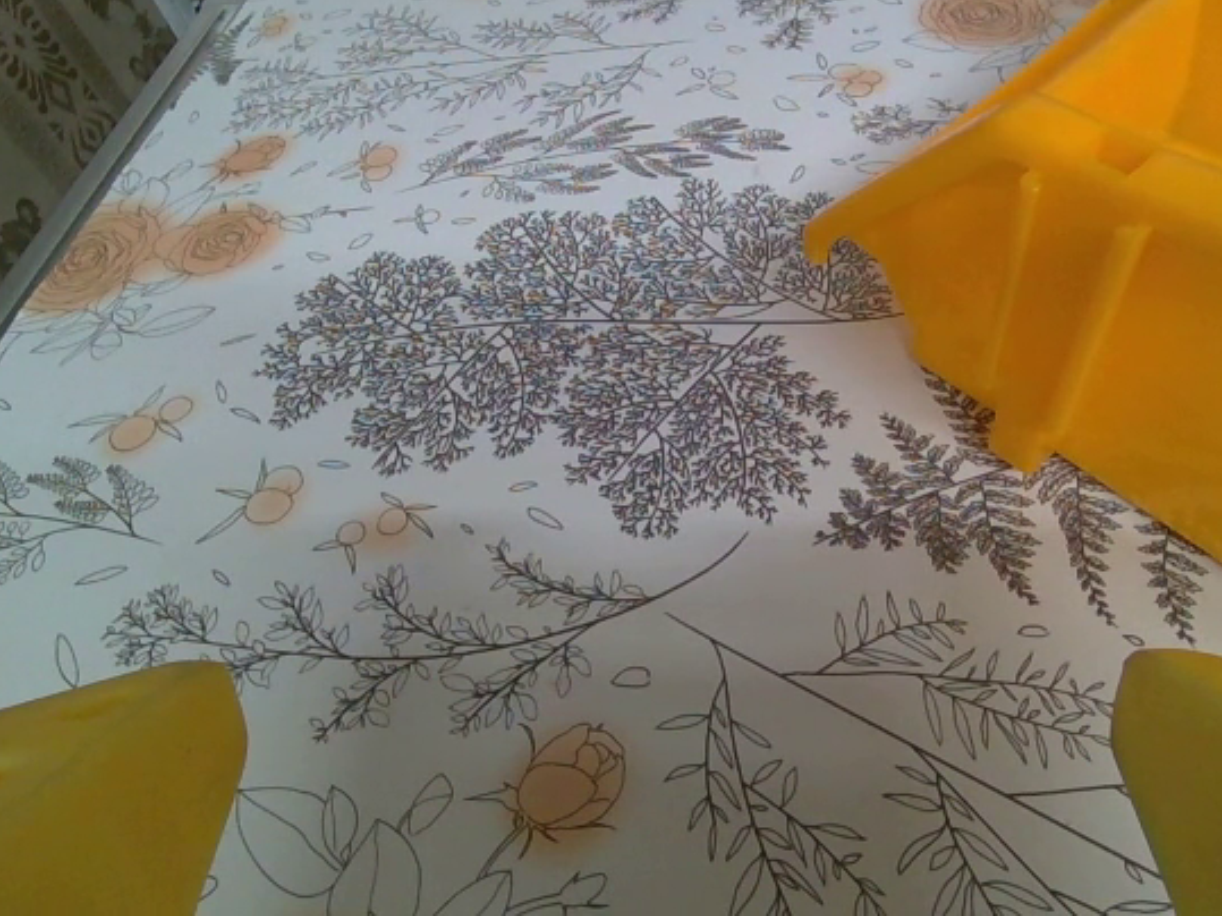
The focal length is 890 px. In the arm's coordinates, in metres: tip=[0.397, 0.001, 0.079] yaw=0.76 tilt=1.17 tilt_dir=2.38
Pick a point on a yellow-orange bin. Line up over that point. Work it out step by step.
Yellow-orange bin: at (1132, 248)
Spot straight below the gripper: (722, 844)
Error right in the picture ~ 0.062 m
Error up in the picture ~ 0.053 m
Picture right, in the arm's axes = (cos(yaw), sin(yaw)) = (cos(0.76), sin(0.76)) = (0.725, 0.689)
Picture up, in the arm's axes = (-sin(yaw), cos(yaw)) = (-0.689, 0.725)
Move = error right * picture right + error up * picture up = 0.062 * (0.725, 0.689) + 0.053 * (-0.689, 0.725) = (0.008, 0.081) m
Target = tip + move = (0.397, 0.001) + (0.008, 0.081) = (0.405, 0.082) m
Length of the move = sqrt(0.008**2 + 0.081**2) = 0.081 m
Already lined up (within 0.02 m)? 0.081 >= 0.02, so no
